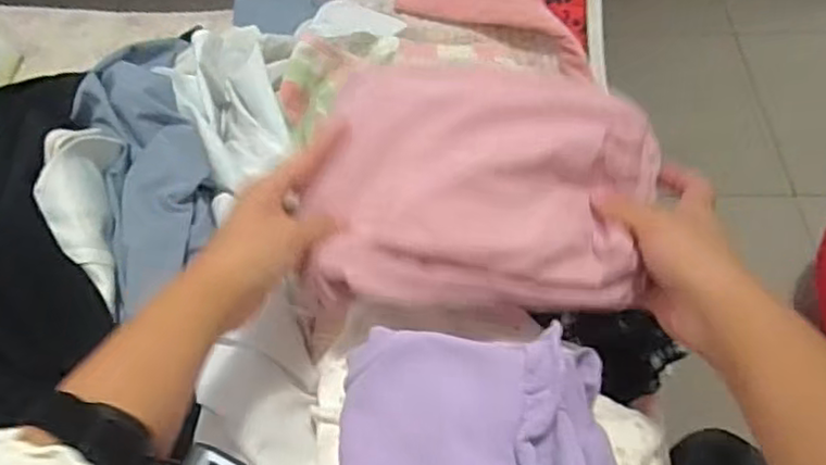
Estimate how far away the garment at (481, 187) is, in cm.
44.1
